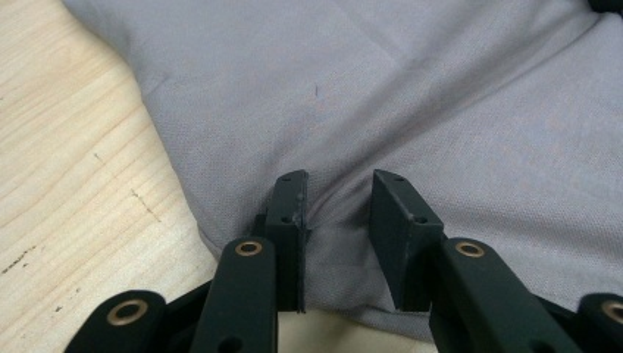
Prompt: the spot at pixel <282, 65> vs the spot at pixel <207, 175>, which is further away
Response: The spot at pixel <282, 65>

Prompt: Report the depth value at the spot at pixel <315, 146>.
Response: 0.108 m

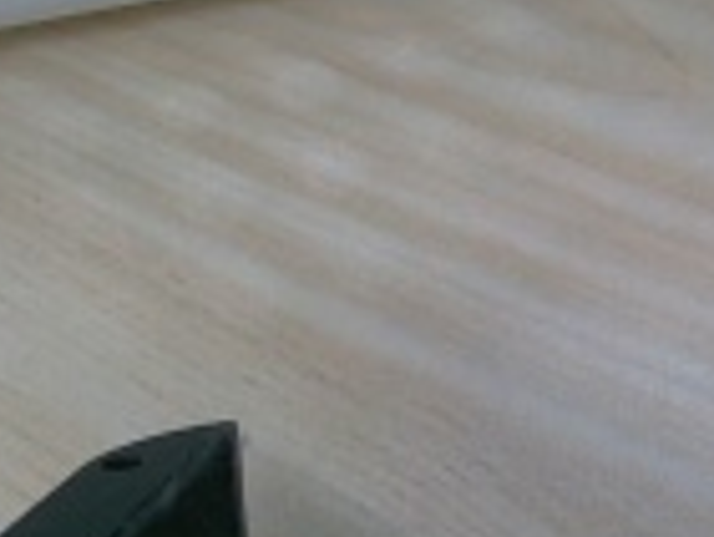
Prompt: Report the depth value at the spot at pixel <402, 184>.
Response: 0.133 m

